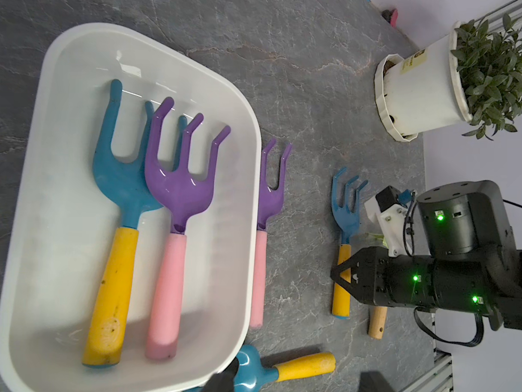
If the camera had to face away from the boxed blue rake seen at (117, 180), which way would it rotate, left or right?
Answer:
right
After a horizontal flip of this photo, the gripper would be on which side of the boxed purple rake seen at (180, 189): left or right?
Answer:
left
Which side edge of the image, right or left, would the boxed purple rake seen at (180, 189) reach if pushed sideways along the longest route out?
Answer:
right
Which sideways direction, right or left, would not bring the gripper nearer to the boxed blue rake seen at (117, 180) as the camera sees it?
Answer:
right
